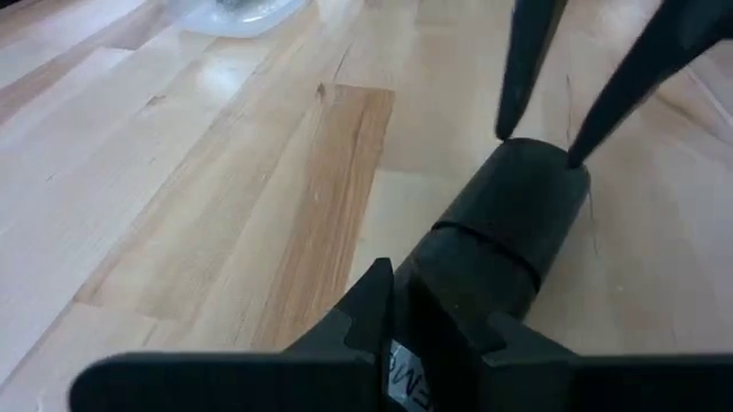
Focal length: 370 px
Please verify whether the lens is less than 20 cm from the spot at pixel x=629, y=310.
yep

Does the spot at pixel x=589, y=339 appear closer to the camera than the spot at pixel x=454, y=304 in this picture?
nope

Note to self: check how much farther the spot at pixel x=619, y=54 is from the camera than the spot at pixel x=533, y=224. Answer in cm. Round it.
11 cm

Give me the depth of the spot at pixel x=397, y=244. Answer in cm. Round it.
15 cm

